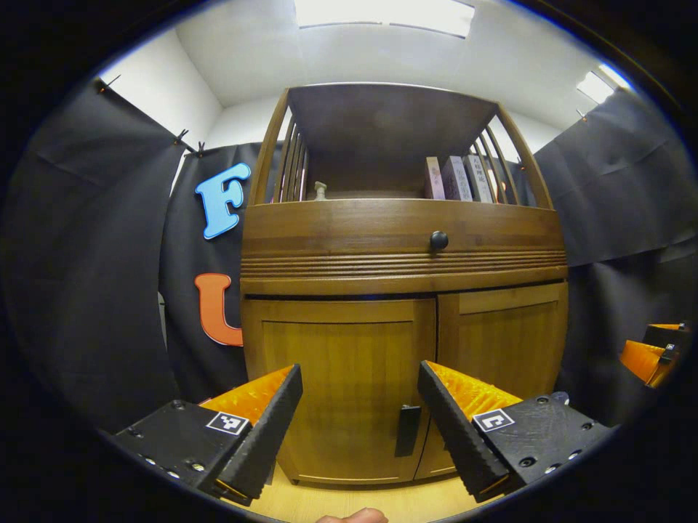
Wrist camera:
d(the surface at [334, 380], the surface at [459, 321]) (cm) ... 19
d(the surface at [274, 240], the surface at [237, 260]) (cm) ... 54
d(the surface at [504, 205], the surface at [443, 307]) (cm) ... 22
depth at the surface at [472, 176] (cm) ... 53
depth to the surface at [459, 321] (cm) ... 27
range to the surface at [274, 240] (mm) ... 296
